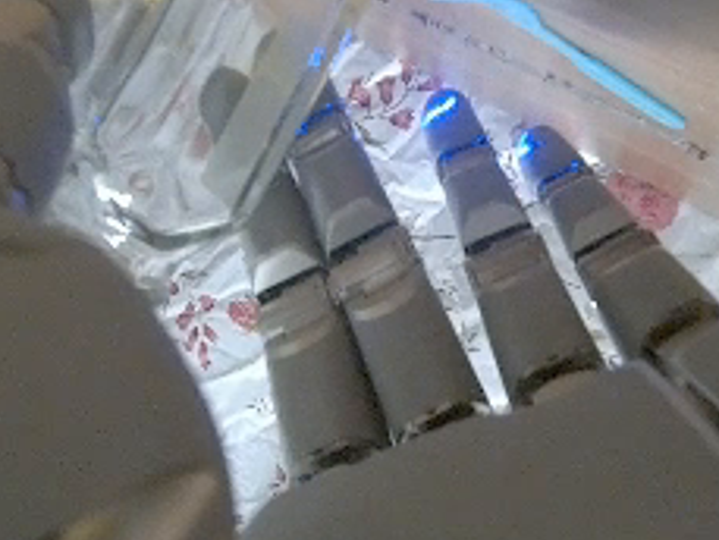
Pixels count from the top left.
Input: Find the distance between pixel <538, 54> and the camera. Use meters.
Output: Maybe 0.268 meters.
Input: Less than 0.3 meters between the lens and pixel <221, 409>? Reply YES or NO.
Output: NO
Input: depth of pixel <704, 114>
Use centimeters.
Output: Roughly 22.0 centimeters from the viewpoint.
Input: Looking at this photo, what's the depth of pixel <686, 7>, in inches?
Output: 5.5 inches.
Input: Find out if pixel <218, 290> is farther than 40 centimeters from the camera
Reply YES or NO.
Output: YES
